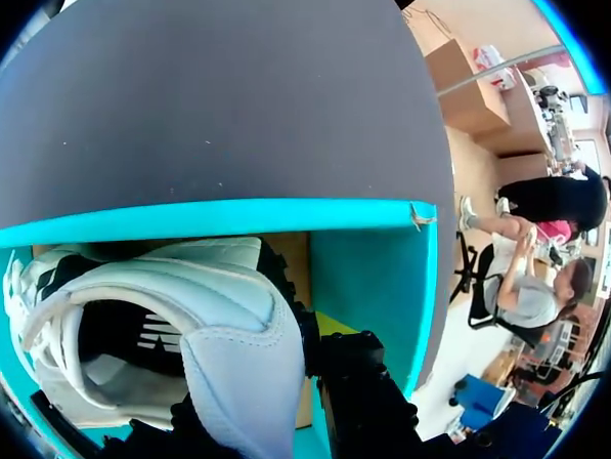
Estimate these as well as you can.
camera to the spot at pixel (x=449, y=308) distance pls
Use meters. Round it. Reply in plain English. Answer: The z-distance from the camera to the spot at pixel (x=449, y=308) is 1.39 meters.
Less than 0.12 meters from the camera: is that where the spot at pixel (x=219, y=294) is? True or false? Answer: true
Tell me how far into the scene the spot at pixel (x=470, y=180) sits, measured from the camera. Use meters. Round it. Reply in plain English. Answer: The spot at pixel (x=470, y=180) is at a depth of 1.38 meters.
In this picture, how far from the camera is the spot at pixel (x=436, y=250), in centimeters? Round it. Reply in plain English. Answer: Measured from the camera, the spot at pixel (x=436, y=250) is 7 centimeters away.
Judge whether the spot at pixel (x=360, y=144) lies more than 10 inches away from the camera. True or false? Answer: false
